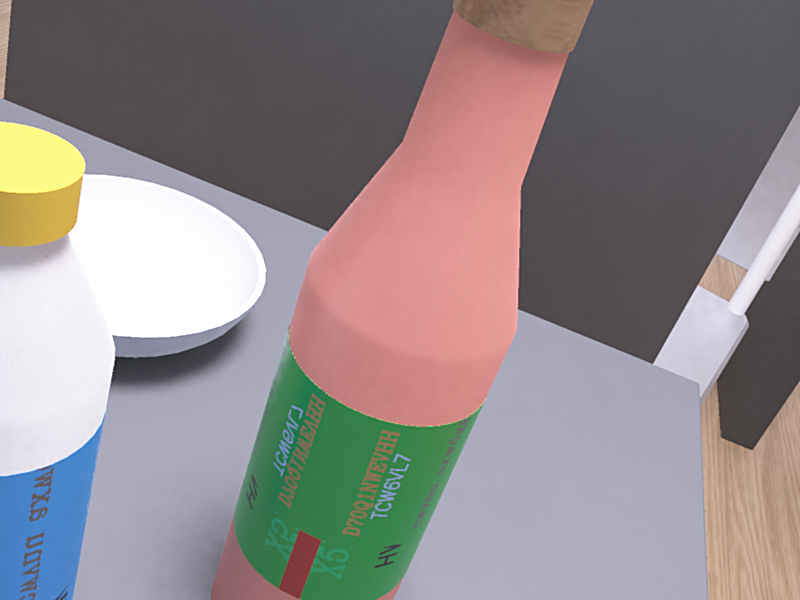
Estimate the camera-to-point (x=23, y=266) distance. 7.8 in
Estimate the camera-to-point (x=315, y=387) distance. 9.8 in
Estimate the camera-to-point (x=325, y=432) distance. 9.9 in
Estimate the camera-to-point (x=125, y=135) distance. 29.5 in
